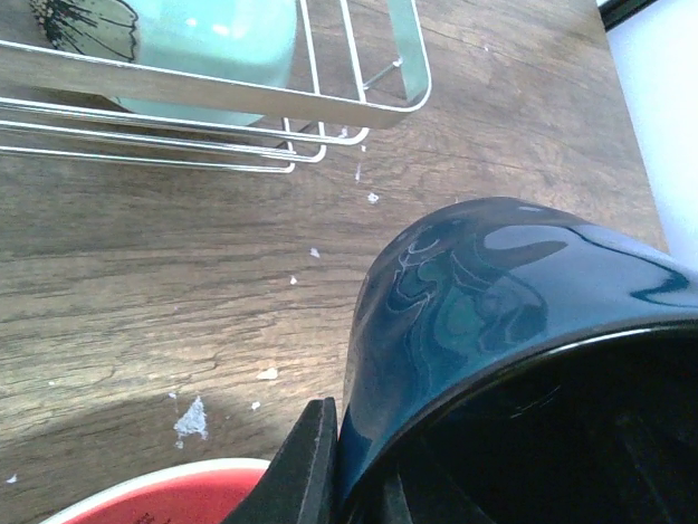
Looking at this photo, what's the depth of the dark blue cup at 493,306? Answer in a sentence.
Answer:
The dark blue cup at 493,306 is at a depth of 7.2 cm.
Could you estimate how far the spot at 32,451 is from the camera? Answer in a sentence.
Answer:
Looking through the camera, the spot at 32,451 is about 16.8 cm away.
How far does the spot at 538,161 lie from the point of view of this shot? Answer in a sentence.
Answer:
From where the picture was taken, the spot at 538,161 is about 43.0 cm away.
How far into the scene is the spot at 418,76, counting from the camera? Answer in a sentence.
Answer:
From the viewpoint of this photo, the spot at 418,76 is 17.7 cm away.
The dark blue cup at 493,306 is how far from the spot at 538,161? Answer in a sentence.
Answer:
Between the spot at 538,161 and the dark blue cup at 493,306, the distance is 40.9 cm.
How far off is the spot at 313,463 from whoever took this picture? Answer in a sentence.
Answer:
Seen from the camera, the spot at 313,463 lies at a depth of 6.5 cm.
How far is the spot at 32,451 located from the spot at 8,442? Answer in a sentence.
Answer:
The distance from the spot at 32,451 to the spot at 8,442 is 0.9 cm.
Answer this for the image: the spot at 439,412 closer to the camera than the spot at 264,422? (yes/no)
Answer:
yes
